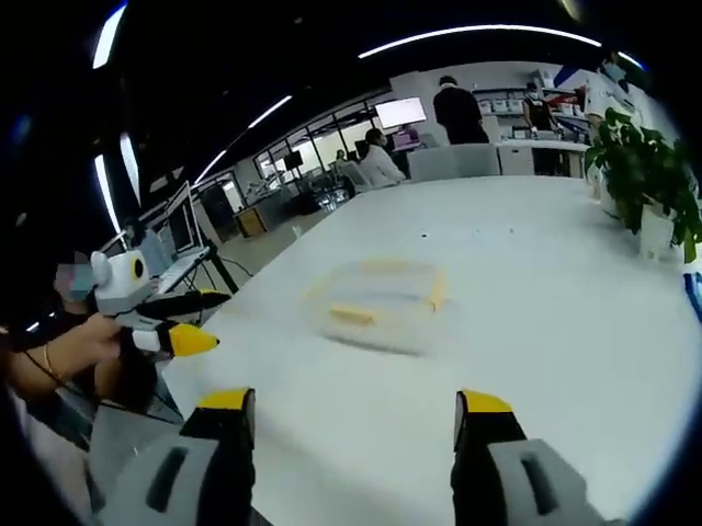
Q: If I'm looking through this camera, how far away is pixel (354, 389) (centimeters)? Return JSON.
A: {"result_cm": 25.8}
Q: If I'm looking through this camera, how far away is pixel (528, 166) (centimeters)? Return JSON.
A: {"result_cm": 176.1}
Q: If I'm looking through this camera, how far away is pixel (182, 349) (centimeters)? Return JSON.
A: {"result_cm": 17.4}
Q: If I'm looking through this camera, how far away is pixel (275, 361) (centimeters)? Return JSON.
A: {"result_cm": 34.3}
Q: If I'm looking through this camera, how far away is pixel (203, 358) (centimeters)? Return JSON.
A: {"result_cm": 41.3}
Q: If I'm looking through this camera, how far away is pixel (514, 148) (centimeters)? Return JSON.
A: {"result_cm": 173.0}
